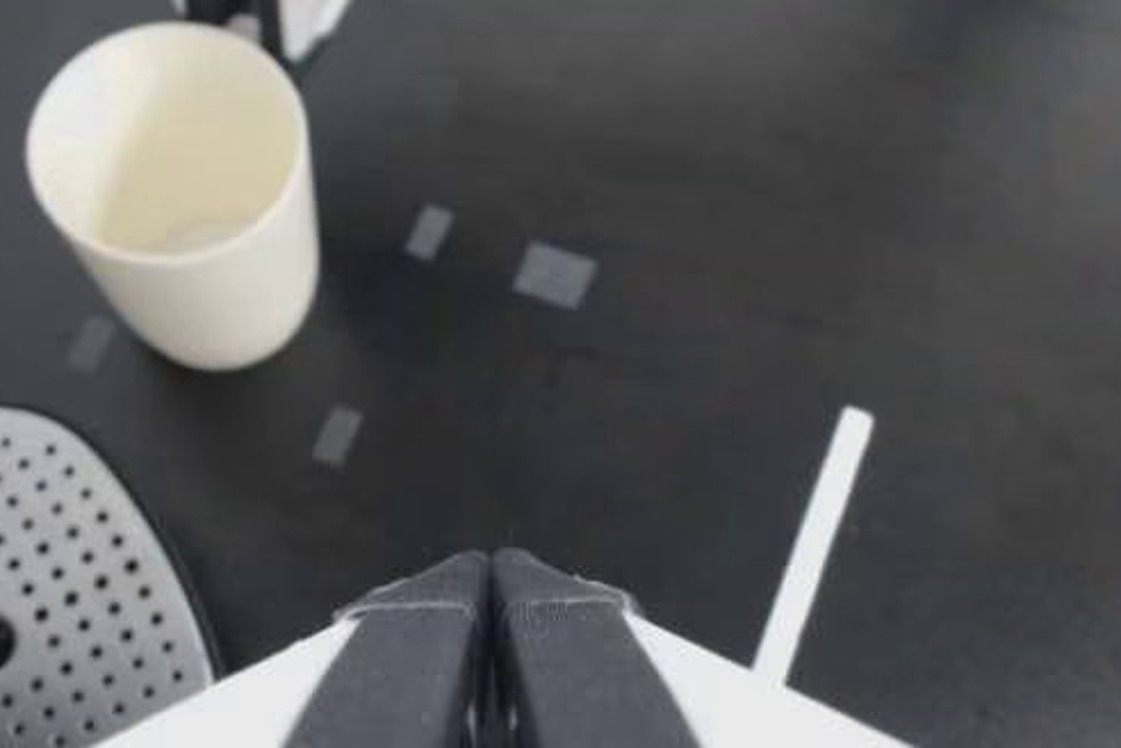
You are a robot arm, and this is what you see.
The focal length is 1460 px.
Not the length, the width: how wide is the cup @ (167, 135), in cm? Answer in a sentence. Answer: To grasp the cup @ (167, 135), the gripper must open about 7.5 centimeters.
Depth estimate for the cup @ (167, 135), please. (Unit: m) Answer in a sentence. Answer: The camera is separated from the cup @ (167, 135) by 0.443 meters.
